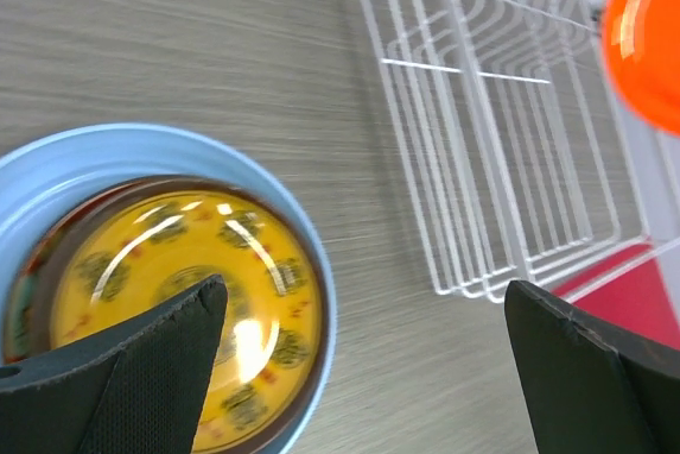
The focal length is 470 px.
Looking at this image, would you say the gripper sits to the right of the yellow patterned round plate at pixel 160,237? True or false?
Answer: True.
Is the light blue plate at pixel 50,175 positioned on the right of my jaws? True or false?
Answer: False.
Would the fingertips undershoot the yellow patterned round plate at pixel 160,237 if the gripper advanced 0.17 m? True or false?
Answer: False.
